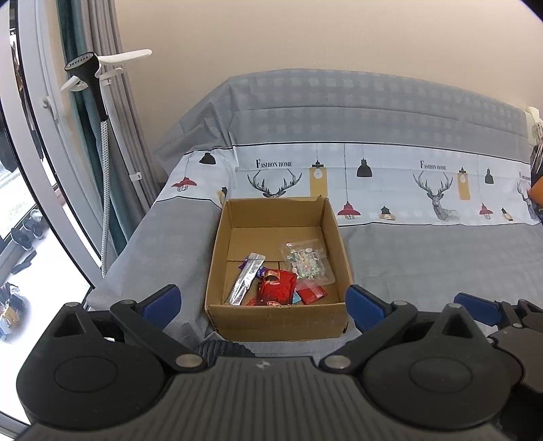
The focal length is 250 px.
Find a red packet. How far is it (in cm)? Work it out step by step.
Position in the image: (278, 288)
Edges: (258, 285), (293, 293)
Apparent size = sqrt((293 - 258)**2 + (293 - 285)**2) = 36 px
Physical size ~ 8.2 cm
Depth = focal length * physical size / apparent size = 250 * 8.2 / 36 = 56.9 cm
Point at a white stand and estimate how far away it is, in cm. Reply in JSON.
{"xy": [108, 74], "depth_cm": 60.9}
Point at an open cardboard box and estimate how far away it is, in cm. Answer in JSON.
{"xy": [277, 321], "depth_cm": 47.0}
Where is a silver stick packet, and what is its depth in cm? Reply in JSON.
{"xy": [245, 277], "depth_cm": 59.4}
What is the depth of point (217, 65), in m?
0.86
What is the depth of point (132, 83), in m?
0.92
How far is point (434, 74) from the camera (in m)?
0.73
